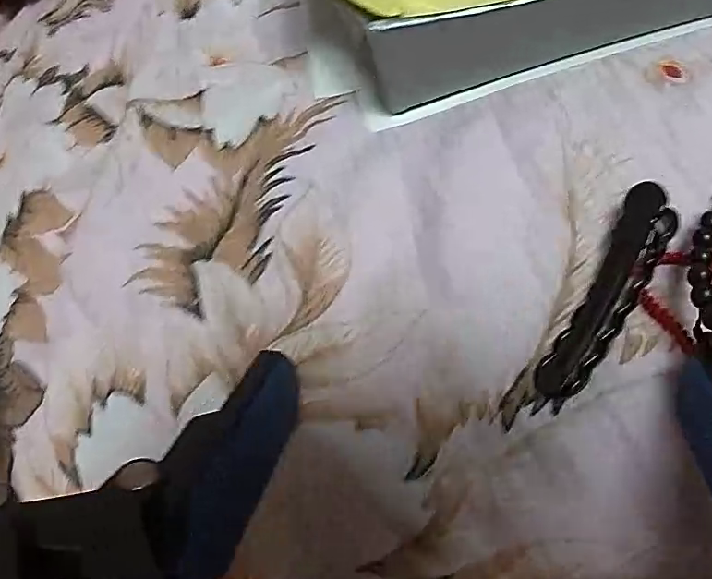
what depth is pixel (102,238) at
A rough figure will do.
~17 centimeters
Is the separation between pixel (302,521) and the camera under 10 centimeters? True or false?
false
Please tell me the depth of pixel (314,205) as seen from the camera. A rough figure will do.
~16 centimeters
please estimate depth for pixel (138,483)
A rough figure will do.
~8 centimeters
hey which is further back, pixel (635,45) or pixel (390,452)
pixel (635,45)
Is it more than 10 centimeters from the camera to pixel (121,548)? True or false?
false
